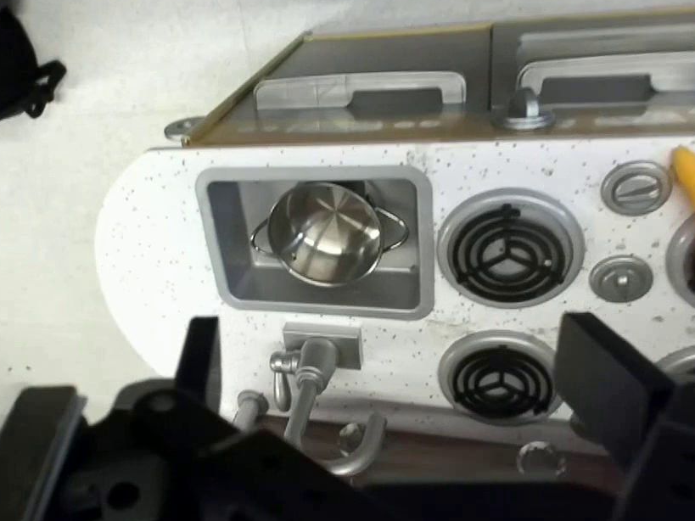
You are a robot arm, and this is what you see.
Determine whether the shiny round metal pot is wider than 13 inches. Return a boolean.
false
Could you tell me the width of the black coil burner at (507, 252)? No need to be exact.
4 inches
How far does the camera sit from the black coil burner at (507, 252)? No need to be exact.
24 inches
